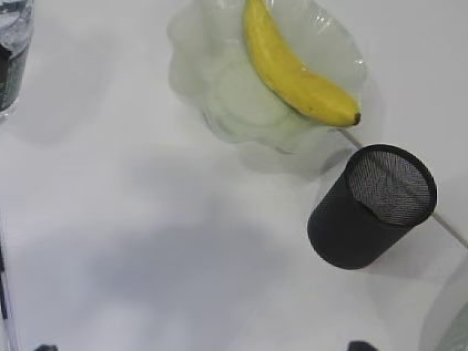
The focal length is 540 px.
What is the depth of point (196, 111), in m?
0.603
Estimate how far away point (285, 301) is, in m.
0.522
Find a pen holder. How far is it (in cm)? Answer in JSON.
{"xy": [384, 194], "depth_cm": 54.0}
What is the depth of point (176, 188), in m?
0.558
